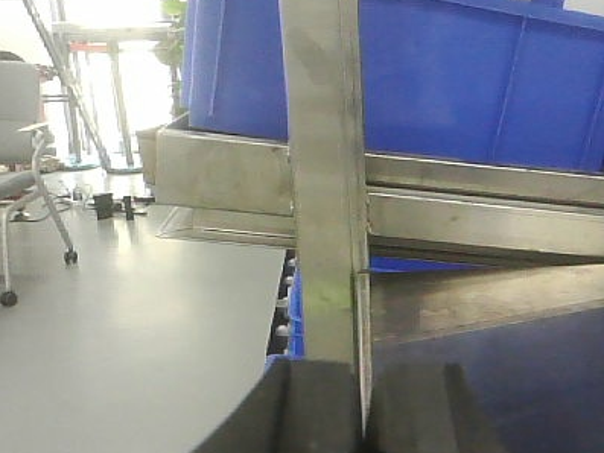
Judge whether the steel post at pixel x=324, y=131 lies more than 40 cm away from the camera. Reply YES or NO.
YES

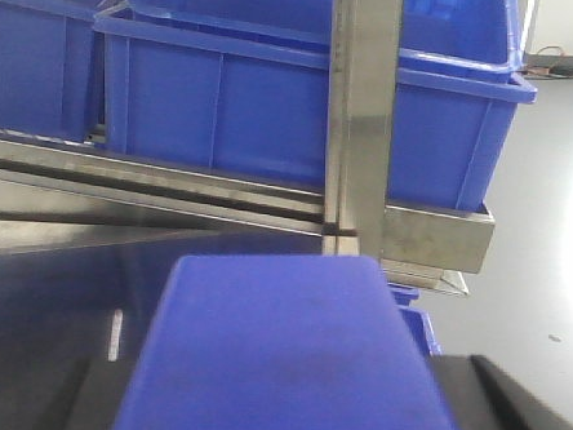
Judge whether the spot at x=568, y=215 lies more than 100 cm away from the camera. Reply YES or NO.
YES

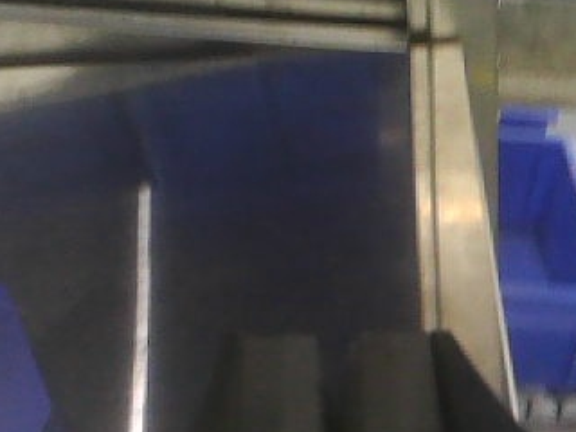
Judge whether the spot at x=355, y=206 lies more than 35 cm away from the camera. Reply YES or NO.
YES

